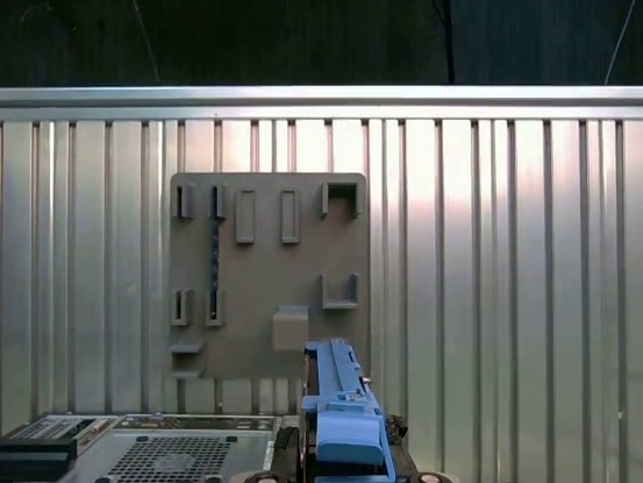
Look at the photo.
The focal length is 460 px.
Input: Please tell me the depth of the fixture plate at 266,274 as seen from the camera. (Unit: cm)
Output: 48.0 cm
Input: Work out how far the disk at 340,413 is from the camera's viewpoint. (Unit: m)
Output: 0.134 m
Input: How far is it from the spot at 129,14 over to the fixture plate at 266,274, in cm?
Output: 119.1 cm
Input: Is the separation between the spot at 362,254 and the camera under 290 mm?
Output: No
